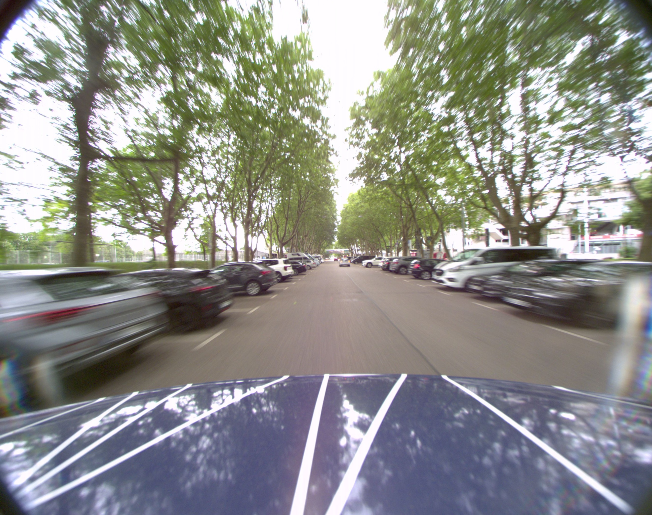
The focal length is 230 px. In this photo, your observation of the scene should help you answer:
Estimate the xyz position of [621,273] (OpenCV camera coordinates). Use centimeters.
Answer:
(750, 34, 584)

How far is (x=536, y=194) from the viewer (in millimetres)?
24932

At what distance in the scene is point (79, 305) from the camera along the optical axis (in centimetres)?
303

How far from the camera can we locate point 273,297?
9.93 meters

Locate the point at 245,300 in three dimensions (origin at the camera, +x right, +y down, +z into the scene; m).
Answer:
(-3.50, 1.70, 9.73)

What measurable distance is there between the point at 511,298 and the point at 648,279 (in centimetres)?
350

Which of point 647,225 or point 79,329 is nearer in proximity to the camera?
point 79,329

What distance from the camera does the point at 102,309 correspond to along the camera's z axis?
303cm

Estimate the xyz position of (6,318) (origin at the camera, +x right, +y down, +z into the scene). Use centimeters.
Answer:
(-343, 63, 245)

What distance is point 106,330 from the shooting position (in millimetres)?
2964

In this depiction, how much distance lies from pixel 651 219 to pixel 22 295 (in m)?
23.9

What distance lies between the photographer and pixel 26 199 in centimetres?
1606

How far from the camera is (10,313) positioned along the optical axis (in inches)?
97.1

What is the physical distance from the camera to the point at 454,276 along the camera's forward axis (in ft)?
31.6

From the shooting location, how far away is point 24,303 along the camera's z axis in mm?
2578

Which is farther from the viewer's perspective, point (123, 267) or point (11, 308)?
point (123, 267)

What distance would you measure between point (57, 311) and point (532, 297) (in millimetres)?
8262

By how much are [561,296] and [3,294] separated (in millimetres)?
8901

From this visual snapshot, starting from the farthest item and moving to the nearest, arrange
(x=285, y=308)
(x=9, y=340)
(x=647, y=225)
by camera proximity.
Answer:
1. (x=647, y=225)
2. (x=285, y=308)
3. (x=9, y=340)

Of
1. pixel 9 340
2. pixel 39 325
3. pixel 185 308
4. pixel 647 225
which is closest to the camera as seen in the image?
pixel 9 340

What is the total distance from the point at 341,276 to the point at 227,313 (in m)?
12.5

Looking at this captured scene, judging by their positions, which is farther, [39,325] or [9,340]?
[39,325]

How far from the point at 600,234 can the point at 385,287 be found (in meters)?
113
